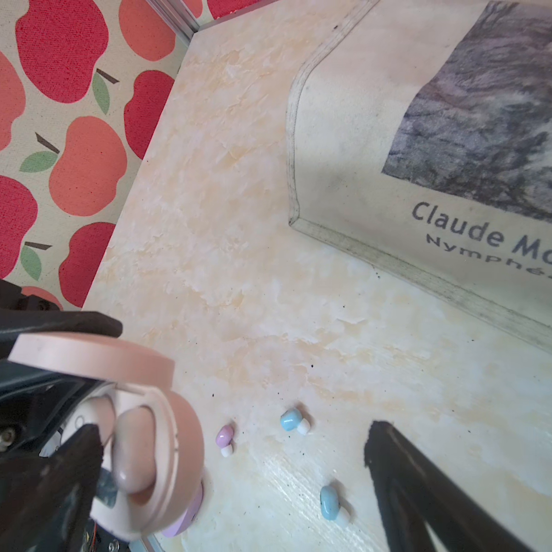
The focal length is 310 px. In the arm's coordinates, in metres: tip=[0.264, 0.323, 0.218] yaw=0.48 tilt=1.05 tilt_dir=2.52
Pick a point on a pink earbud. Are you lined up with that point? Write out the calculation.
Pink earbud: at (132, 450)
Spot straight below the gripper: (395, 428)
Offset right in the image ≈ -0.021 m
Offset up in the image ≈ -0.001 m
Image right, in the arm's axes = (cos(yaw), sin(yaw)) = (cos(0.48), sin(0.48)) = (0.887, 0.462)
Image up, in the arm's axes = (-sin(yaw), cos(yaw)) = (-0.462, 0.887)
Move = offset right × image right + offset up × image up = -0.021 × (0.887, 0.462) + (-0.001) × (-0.462, 0.887) = (-0.018, -0.011) m
Target = tip + move = (0.264, 0.323) + (-0.018, -0.011) = (0.246, 0.312) m
Distance to move = √((-0.018)² + (-0.011)²) = 0.021 m
Lined up (within 0.02 m)? 0.021 ≥ 0.02, so no
